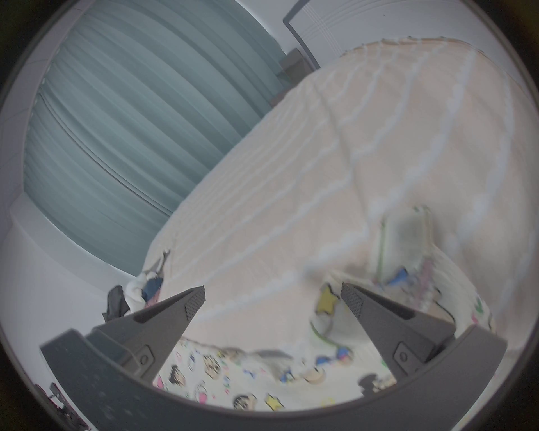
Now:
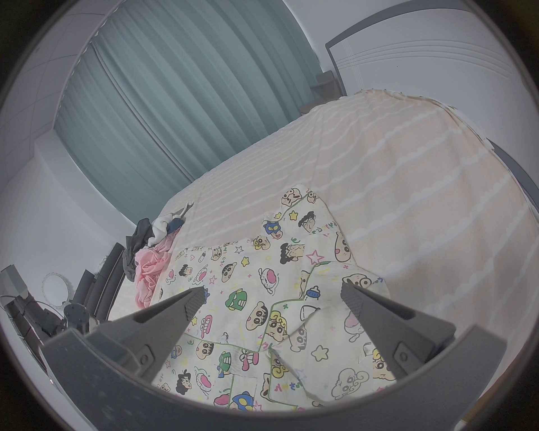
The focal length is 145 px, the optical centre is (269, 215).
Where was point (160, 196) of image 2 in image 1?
[144, 239]
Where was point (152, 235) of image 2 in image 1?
[127, 308]
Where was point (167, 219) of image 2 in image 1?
[140, 284]
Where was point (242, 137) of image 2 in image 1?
[213, 151]
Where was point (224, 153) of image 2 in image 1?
[199, 175]
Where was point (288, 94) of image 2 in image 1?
[253, 88]
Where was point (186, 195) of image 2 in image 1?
[163, 237]
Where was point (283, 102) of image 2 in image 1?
[250, 99]
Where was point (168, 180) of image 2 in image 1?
[146, 220]
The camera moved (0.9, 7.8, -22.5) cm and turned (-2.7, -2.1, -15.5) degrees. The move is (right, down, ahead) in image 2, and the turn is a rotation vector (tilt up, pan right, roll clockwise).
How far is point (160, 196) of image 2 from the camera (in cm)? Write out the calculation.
In image 1: (144, 239)
Lens distortion: too large to triangulate
Depth ≈ 170.0 cm
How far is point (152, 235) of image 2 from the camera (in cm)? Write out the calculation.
In image 1: (127, 308)
Lens distortion: too large to triangulate
Depth ≈ 58.7 cm
